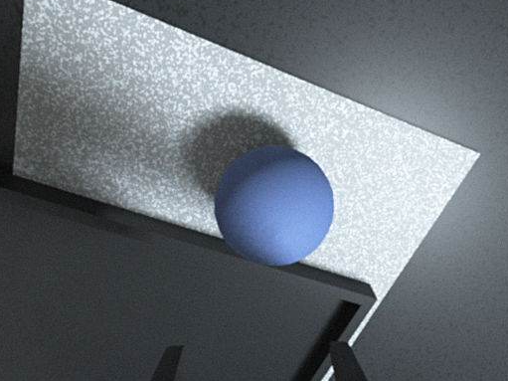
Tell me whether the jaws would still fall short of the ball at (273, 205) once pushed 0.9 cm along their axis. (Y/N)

Y

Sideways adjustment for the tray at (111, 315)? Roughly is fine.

Left by 9 cm

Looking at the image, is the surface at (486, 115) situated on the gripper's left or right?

Right

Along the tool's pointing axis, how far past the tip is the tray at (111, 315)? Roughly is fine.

7 cm

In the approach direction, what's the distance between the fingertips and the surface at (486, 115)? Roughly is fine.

8 cm

